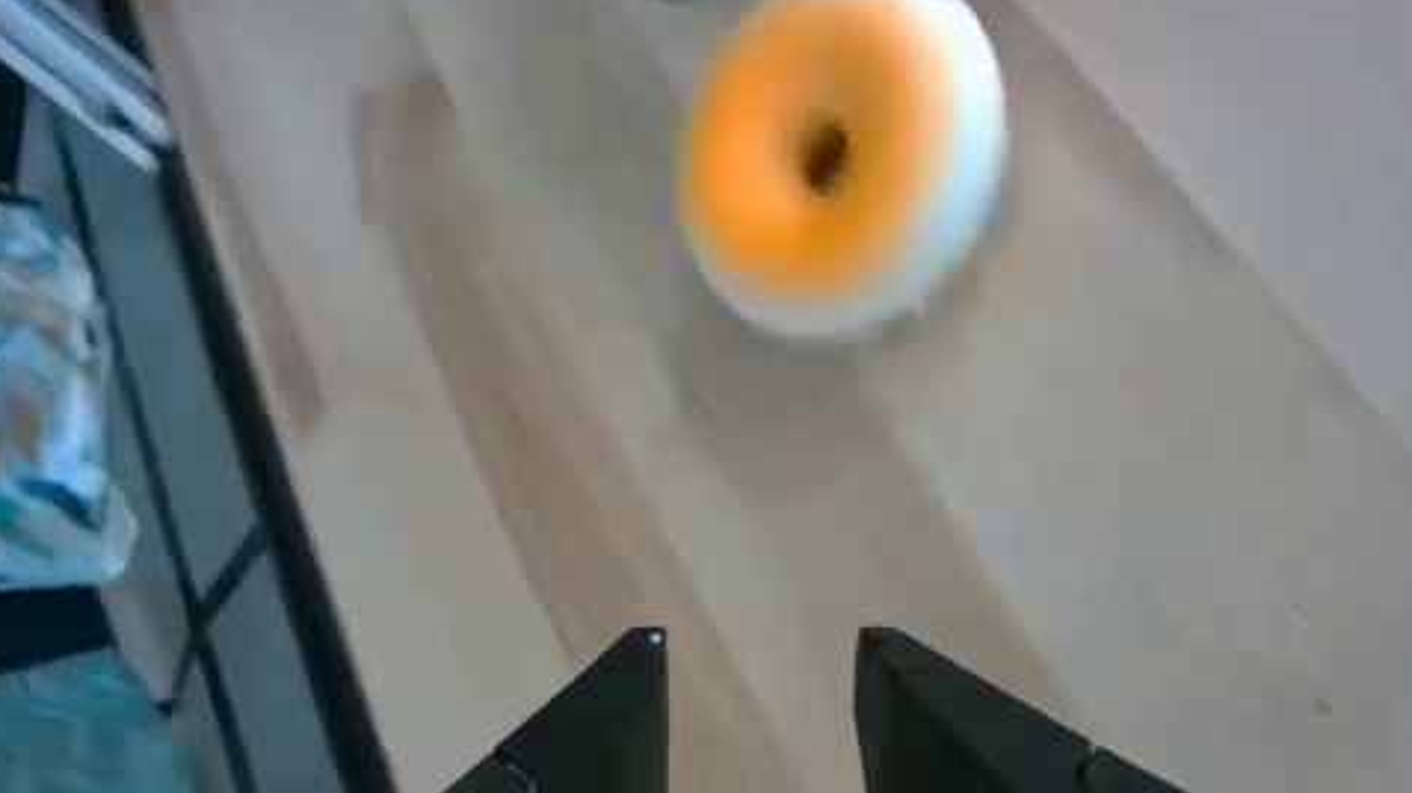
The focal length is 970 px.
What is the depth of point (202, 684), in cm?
227.3
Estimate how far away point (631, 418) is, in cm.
17.7
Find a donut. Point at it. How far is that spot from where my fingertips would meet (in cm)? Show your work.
Where the fingertips would meet: at (776, 683), depth ≈ 10.9 cm
Donut: at (848, 122), depth ≈ 13.3 cm
Ahead = object depth − fingertip depth = 13.3 − 10.9 = 2.4 cm
Right of the fingertips ≈ 1.2 cm
Down from the fingertips ≈ -7.4 cm
Distance = √(ahead² + right² + down²) = √(2.4² + 1.2² + (-7.4)²) = 7.9 cm
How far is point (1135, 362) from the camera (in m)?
0.12
